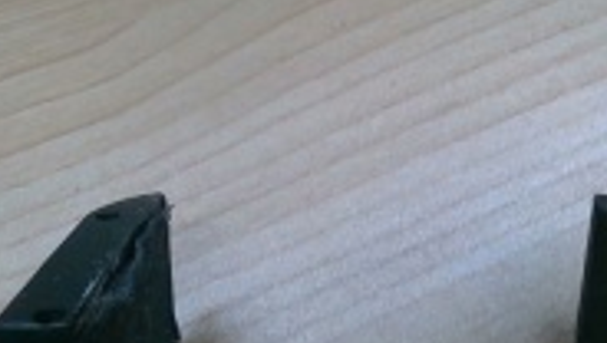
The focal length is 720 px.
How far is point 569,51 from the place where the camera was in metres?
0.137

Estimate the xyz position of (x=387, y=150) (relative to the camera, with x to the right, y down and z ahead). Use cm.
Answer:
(1.5, -0.4, 12.7)

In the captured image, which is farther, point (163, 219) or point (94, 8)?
point (94, 8)

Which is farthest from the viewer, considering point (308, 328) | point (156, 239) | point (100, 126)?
point (100, 126)

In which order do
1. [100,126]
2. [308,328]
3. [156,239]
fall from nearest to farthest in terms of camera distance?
[156,239] → [308,328] → [100,126]

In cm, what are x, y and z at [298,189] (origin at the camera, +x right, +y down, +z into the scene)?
(-0.1, 0.3, 12.4)

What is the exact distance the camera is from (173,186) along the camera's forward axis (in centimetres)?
12.6

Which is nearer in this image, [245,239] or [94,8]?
[245,239]

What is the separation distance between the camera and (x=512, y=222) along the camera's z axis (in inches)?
4.64

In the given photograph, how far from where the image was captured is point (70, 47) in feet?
0.478

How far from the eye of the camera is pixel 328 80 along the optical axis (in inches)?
5.39

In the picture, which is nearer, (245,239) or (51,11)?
(245,239)

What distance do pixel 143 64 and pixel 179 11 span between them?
1.5 centimetres

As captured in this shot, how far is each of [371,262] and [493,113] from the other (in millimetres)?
37

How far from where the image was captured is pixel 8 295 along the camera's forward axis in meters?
0.116

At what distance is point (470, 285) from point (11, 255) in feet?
0.249

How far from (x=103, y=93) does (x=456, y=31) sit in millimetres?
70

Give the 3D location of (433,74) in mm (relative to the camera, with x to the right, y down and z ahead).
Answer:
(25, -18, 136)

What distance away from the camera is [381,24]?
0.144 metres

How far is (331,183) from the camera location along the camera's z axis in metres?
0.124

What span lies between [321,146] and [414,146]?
0.054 feet

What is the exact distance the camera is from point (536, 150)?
12.5 cm

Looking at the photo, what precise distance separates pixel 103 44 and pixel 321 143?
0.167ft
